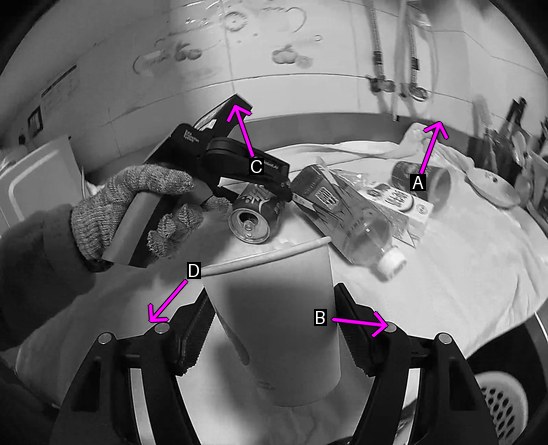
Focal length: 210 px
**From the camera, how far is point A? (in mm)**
roughly 468 millimeters

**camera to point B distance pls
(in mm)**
roughly 73 millimeters

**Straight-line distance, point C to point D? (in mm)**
roughly 257 millimeters

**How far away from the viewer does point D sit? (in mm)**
roughly 192 millimeters

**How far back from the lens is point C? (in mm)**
roughly 201 millimeters

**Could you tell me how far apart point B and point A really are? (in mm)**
roughly 762 millimeters

